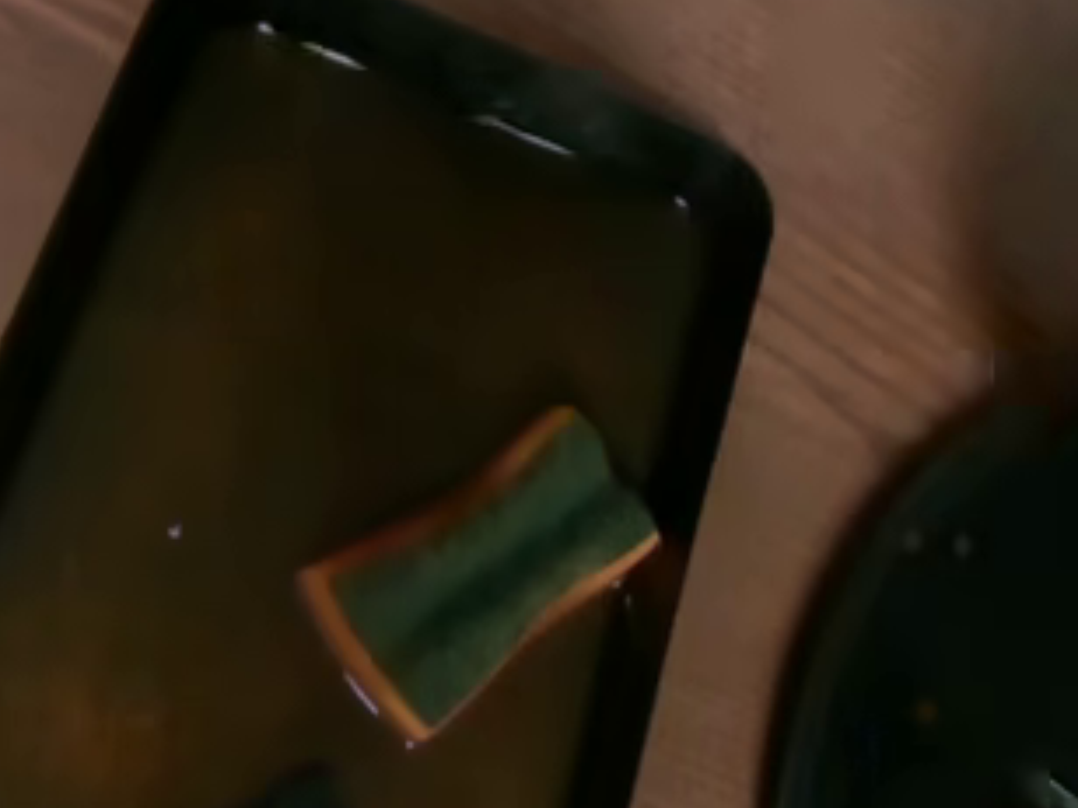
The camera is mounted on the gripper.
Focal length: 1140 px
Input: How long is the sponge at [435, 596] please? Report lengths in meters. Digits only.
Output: 0.094
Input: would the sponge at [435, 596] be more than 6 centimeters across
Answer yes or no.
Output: No.
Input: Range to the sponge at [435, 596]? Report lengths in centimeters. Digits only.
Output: 31.9
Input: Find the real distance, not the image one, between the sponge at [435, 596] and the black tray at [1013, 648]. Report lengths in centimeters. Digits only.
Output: 21.1
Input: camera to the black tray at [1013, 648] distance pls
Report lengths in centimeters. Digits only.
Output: 40.8
